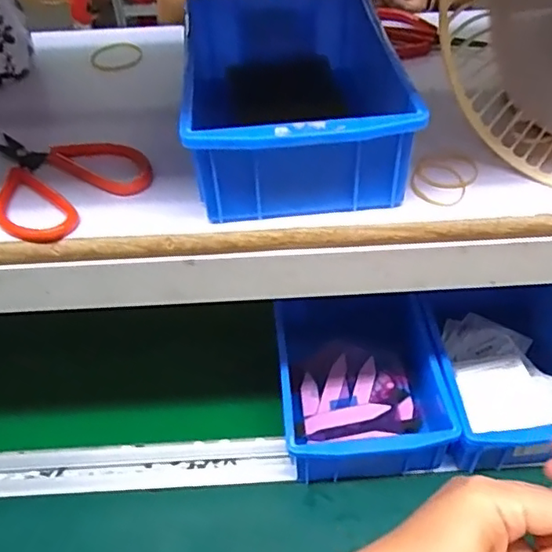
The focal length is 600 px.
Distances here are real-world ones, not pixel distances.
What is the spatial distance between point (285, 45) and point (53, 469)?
1.283 ft

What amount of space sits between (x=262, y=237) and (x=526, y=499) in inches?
7.90

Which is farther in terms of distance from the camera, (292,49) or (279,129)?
(292,49)

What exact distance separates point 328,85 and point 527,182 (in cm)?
17.4

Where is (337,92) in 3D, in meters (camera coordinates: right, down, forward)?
(0.048, -0.140, 0.476)

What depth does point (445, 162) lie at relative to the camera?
15.52 inches

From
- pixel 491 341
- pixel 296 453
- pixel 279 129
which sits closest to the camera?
pixel 279 129

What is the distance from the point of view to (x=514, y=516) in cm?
26.9

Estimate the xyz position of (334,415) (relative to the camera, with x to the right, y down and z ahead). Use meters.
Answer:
(0.050, 0.119, 0.506)

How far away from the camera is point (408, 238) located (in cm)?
36.3

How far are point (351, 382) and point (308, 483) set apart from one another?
0.097 m

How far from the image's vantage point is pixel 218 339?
2.984ft

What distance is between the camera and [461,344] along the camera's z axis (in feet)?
1.877

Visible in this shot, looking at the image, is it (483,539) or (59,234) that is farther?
(59,234)

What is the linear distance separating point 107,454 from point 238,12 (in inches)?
14.61

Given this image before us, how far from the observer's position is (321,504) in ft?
1.532

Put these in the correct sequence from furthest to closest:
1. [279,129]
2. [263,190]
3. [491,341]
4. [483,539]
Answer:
1. [491,341]
2. [263,190]
3. [279,129]
4. [483,539]

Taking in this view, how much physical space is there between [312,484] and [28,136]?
0.374 m

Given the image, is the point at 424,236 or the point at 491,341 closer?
the point at 424,236

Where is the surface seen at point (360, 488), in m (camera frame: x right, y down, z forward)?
(0.068, 0.173, 0.474)

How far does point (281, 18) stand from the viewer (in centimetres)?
46.3

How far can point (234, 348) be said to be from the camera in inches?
36.31

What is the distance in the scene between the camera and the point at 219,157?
33.3cm
